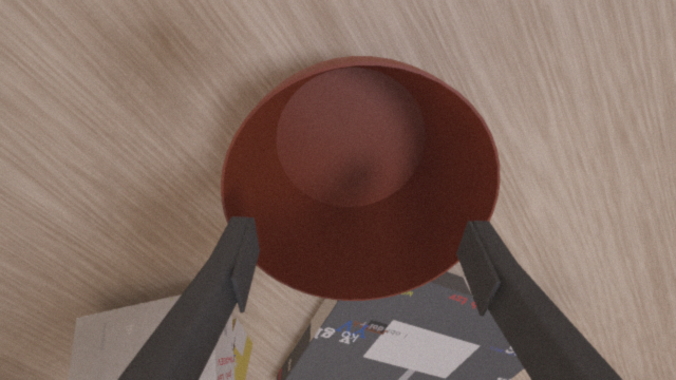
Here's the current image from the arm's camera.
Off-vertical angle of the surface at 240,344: 0°
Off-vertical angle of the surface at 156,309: 36°
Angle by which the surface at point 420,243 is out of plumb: 8°
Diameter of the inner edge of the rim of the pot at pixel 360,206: 11 centimetres
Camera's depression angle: 59°
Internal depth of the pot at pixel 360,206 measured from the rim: 6 centimetres
